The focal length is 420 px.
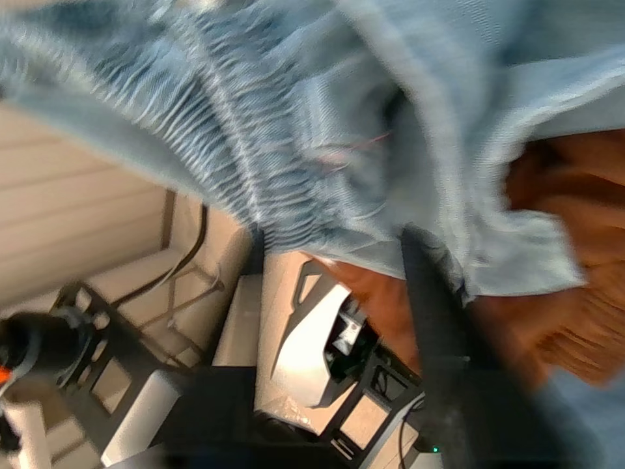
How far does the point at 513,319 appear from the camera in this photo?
0.278 m

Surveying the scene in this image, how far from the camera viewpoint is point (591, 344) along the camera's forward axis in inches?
10.17

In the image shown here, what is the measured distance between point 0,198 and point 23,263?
0.249 meters

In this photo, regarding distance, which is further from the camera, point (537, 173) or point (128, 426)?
point (128, 426)

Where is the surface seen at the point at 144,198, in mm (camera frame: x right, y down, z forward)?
(-627, -131, 1546)

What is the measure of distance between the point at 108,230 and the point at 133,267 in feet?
0.683

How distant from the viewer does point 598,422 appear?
30.6 cm

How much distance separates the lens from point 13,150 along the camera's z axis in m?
1.101

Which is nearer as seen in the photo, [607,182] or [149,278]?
[607,182]

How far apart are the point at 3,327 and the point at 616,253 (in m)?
0.596

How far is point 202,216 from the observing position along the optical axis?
5.327ft

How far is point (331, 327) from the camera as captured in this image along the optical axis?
95.7cm

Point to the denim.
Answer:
(298, 131)

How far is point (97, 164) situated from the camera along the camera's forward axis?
52.29 inches

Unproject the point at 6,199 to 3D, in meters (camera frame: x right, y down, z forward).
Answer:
(-0.863, -0.098, 1.154)

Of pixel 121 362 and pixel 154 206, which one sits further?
pixel 154 206

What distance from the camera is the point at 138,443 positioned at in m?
0.502

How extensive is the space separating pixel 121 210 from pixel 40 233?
0.898 ft
